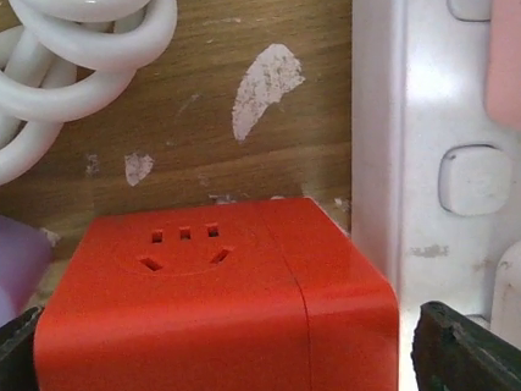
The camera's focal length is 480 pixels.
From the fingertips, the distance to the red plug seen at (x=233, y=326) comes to 23 mm.
